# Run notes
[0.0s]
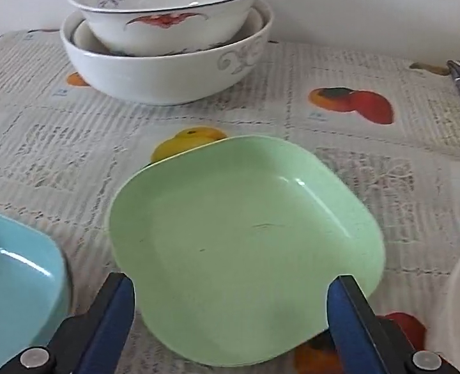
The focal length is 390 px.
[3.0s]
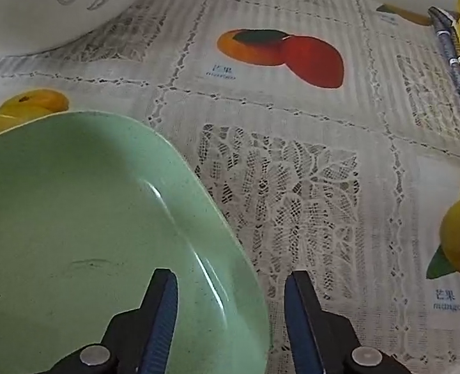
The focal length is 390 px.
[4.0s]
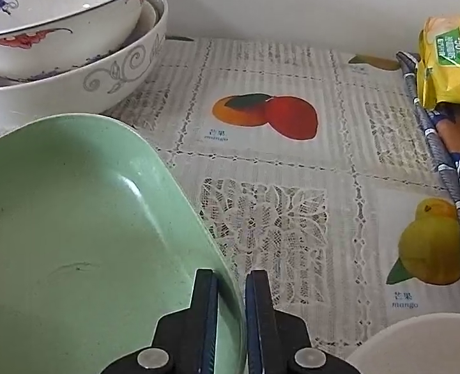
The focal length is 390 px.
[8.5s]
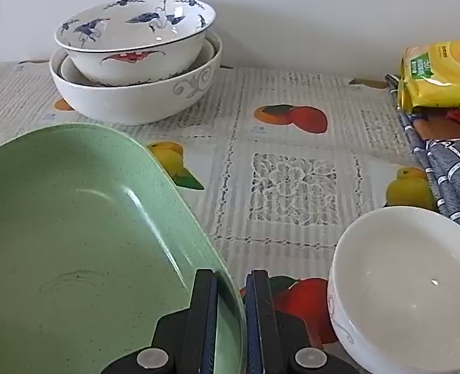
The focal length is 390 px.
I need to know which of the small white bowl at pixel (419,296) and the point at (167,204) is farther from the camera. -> The small white bowl at pixel (419,296) lies farther out.
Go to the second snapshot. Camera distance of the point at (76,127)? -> Around 155 millimetres.
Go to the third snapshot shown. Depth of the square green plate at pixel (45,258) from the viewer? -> That's 147 millimetres.
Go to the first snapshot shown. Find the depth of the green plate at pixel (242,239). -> Around 247 millimetres.
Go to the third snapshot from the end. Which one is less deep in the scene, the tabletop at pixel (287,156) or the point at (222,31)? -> The tabletop at pixel (287,156) is the nearer one.
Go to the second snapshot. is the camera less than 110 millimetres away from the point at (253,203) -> No
